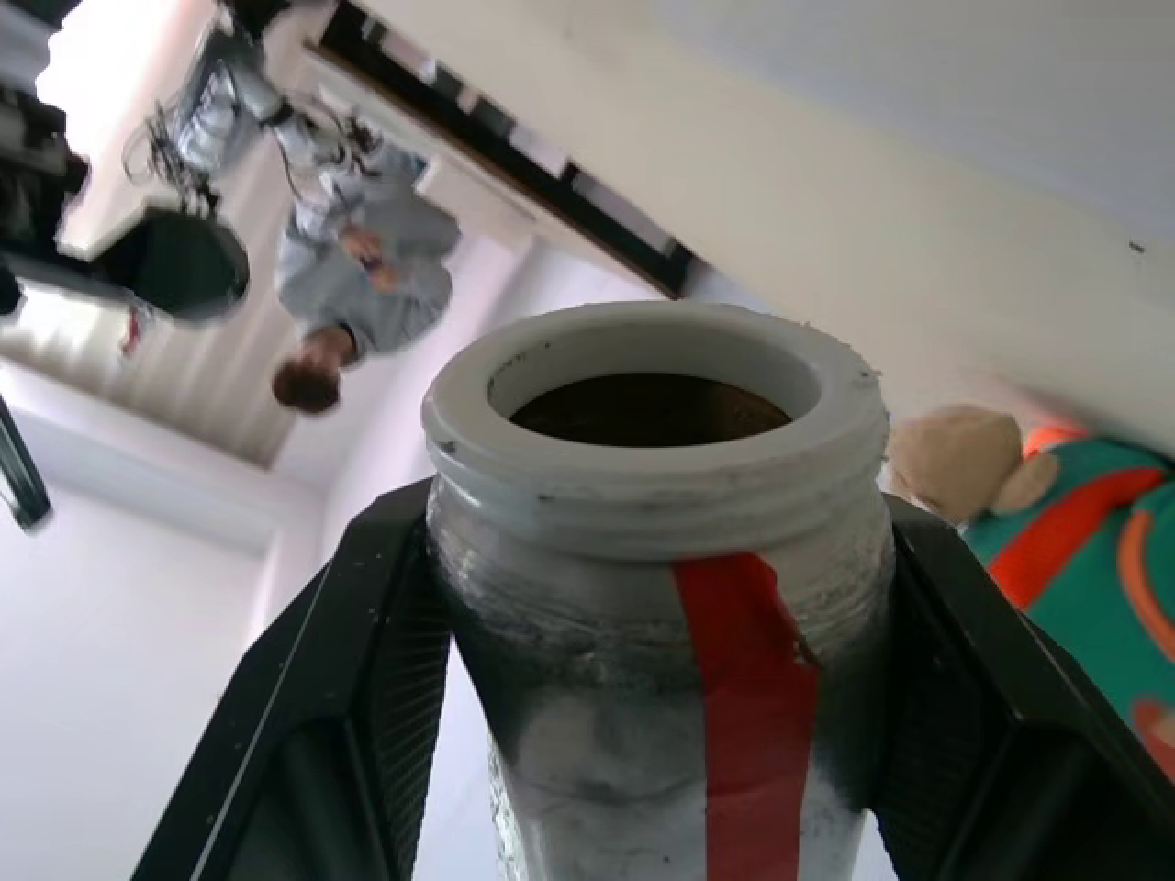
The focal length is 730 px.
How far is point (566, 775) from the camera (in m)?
0.070
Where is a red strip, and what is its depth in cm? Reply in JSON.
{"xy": [760, 678], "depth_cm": 6.1}
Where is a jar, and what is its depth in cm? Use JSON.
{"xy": [663, 555], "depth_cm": 5.9}
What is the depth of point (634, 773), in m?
0.067
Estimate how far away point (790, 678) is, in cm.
6.2
